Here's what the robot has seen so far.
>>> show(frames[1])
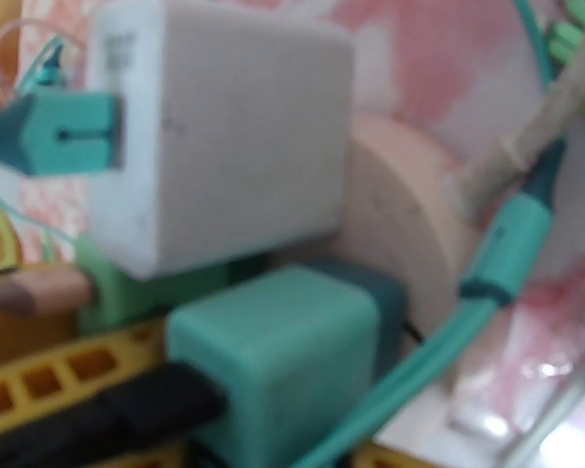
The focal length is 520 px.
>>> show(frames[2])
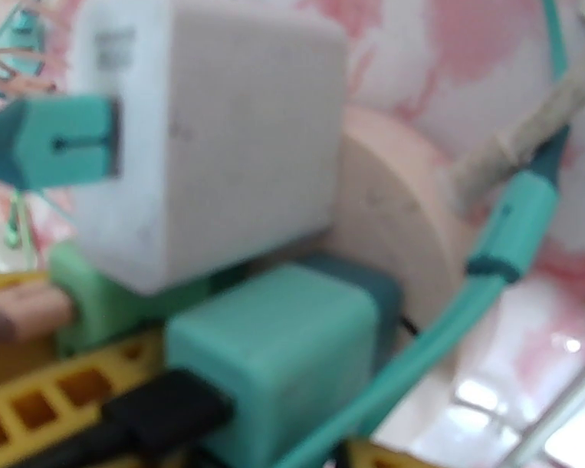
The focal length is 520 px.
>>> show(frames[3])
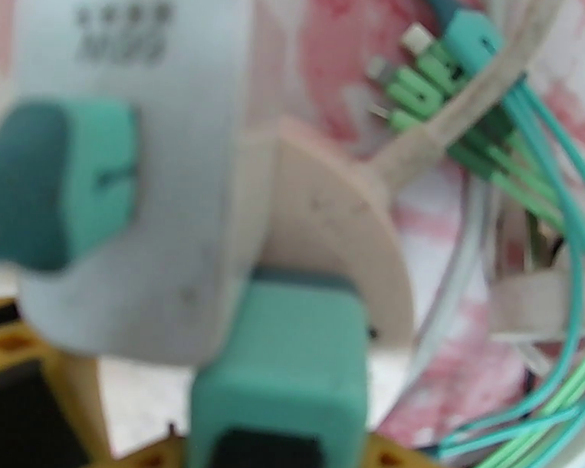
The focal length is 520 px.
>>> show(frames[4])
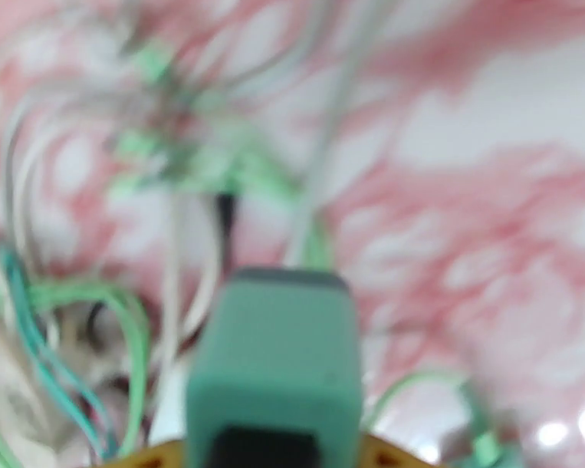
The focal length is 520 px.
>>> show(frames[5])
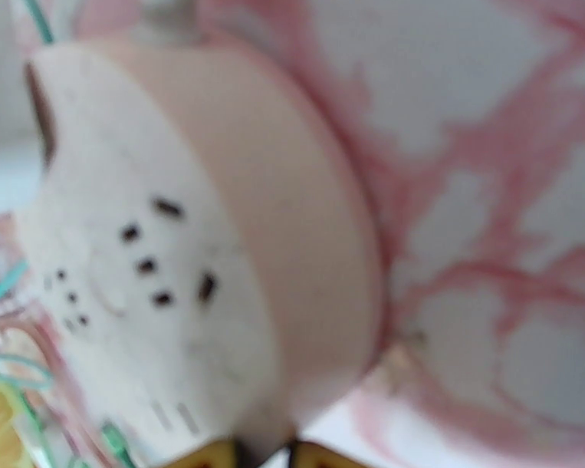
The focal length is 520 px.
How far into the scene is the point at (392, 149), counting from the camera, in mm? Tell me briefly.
Estimated at 80 millimetres.

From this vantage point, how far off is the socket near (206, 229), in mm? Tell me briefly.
Around 74 millimetres.

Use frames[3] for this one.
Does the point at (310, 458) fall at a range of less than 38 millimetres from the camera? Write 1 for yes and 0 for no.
0

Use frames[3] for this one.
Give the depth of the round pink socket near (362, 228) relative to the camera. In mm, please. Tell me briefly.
About 108 millimetres.

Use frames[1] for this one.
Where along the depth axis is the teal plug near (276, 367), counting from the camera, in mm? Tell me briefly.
Depth: 77 millimetres.

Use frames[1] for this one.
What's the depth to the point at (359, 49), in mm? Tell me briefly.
Looks like 143 millimetres.

